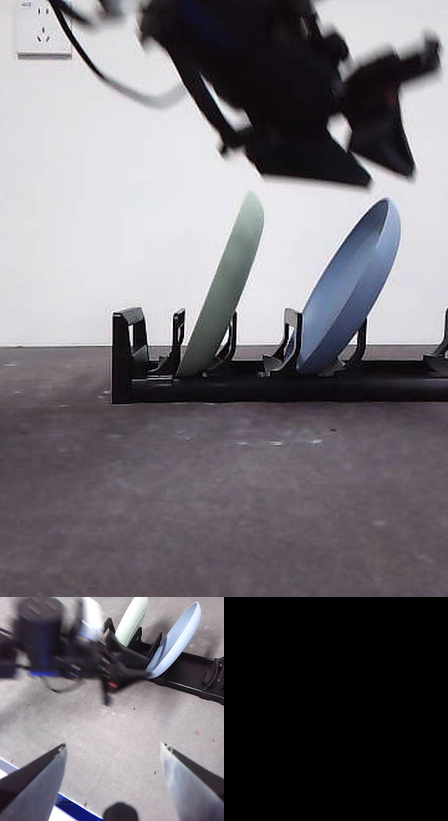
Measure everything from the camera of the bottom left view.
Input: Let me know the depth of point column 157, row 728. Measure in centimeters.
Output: Looking through the camera, point column 157, row 728 is about 50.0 cm away.
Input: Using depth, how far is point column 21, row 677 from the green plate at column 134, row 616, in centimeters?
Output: Going straight from point column 21, row 677 to the green plate at column 134, row 616 covers 40.2 cm.
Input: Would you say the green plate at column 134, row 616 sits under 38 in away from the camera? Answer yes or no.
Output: Yes.
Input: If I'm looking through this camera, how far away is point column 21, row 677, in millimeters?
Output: The estimated depth of point column 21, row 677 from the camera is 655 mm.
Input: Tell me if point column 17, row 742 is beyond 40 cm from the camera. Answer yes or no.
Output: Yes.
